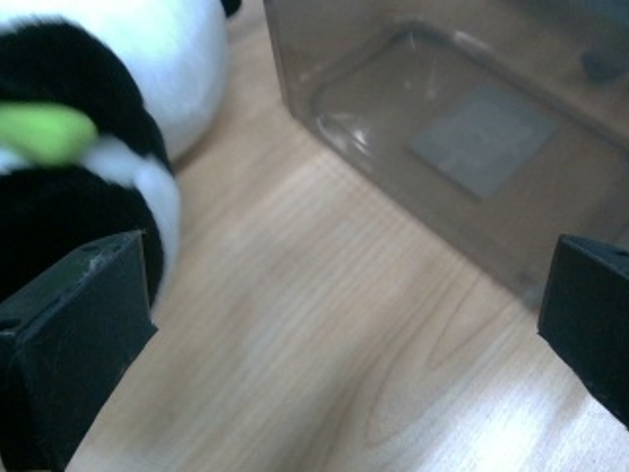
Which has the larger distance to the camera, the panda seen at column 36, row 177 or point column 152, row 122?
point column 152, row 122
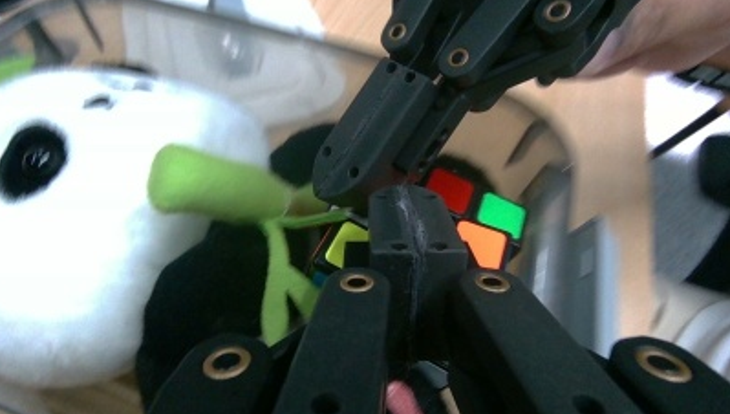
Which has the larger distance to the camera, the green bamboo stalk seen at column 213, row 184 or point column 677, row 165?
point column 677, row 165
